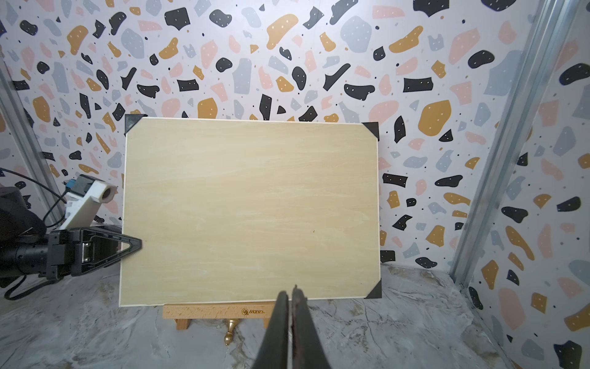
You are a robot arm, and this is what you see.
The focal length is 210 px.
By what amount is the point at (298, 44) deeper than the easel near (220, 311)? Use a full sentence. The range offset of the point at (298, 44) beyond the easel near (220, 311) is 3.2 in.
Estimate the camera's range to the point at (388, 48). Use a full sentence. As far as I can tell, the point at (388, 48) is 15.3 in from the camera.
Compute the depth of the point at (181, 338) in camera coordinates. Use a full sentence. The point at (181, 338) appears at a camera distance of 13.8 in.
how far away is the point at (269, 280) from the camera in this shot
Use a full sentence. The depth of the point at (269, 280) is 13.2 in.
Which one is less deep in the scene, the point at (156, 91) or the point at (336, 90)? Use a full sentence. Comparing the point at (156, 91) with the point at (336, 90), the nearer to the camera is the point at (336, 90).
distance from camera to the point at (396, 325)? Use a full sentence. The point at (396, 325) appears at a camera distance of 14.7 in.
